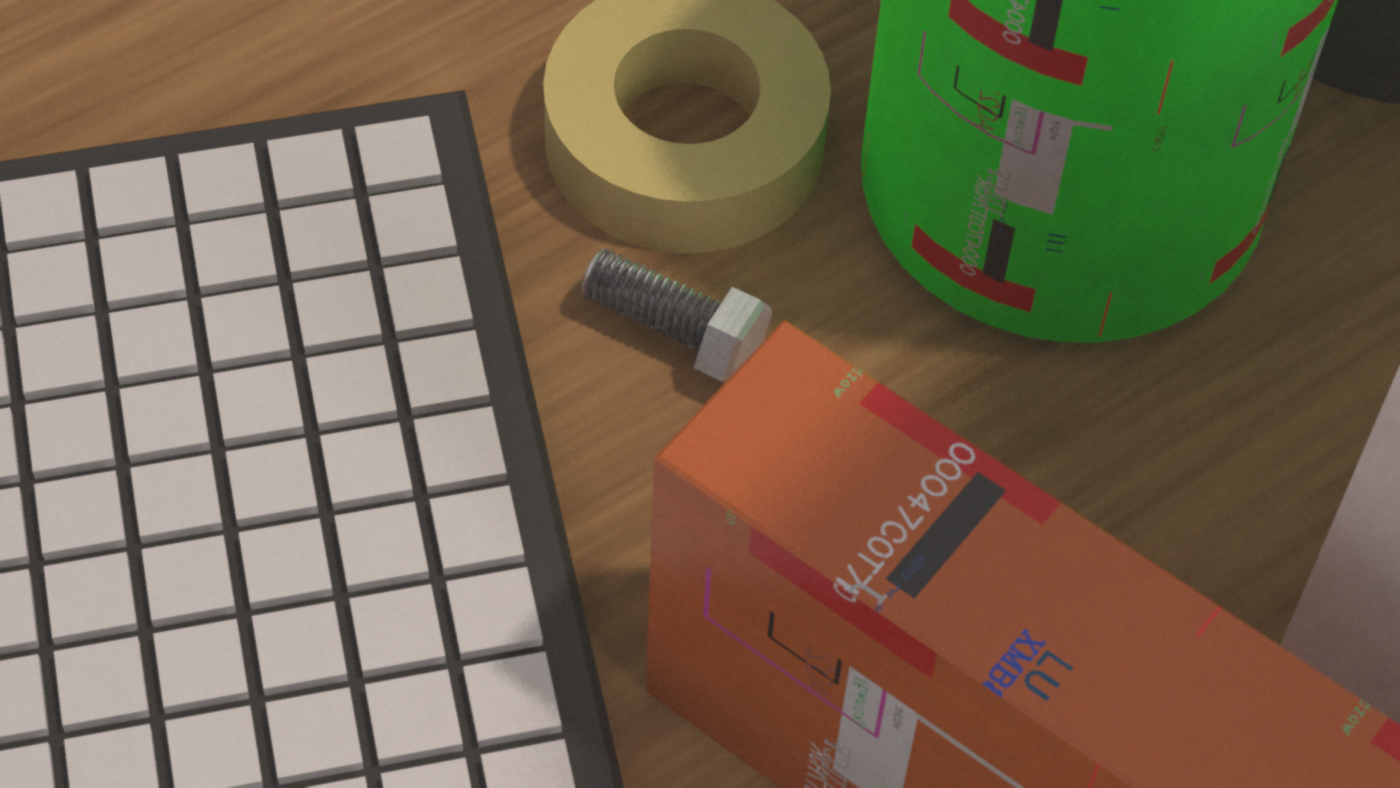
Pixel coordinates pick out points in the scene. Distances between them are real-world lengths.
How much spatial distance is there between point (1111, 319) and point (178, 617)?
0.202 meters

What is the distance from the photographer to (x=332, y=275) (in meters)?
0.610

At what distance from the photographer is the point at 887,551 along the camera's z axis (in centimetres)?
49.1

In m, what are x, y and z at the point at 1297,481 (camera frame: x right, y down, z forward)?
(0.124, 0.018, 0.606)

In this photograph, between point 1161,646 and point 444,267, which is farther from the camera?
point 444,267

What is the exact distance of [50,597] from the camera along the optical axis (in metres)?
0.563

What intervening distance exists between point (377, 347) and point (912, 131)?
118mm

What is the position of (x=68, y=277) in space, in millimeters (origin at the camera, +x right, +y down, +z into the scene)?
(-131, -24, 604)

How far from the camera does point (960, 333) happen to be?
24.55 inches

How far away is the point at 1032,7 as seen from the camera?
534 mm

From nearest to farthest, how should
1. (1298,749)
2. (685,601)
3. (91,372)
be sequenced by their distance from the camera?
(1298,749) → (685,601) → (91,372)

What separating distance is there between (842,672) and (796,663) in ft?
0.041

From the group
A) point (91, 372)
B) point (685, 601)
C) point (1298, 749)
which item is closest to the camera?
point (1298, 749)

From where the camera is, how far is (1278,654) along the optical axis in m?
0.482

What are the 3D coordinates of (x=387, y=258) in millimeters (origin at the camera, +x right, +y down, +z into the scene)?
(-65, -28, 610)

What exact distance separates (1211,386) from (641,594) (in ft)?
0.431

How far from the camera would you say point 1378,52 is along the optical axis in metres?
0.648

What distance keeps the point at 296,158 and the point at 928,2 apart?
5.79 inches

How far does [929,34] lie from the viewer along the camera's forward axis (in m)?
0.564

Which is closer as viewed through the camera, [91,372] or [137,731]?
[137,731]

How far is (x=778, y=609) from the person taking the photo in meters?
0.509

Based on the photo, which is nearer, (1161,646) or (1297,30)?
(1161,646)

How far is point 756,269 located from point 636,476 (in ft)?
0.192
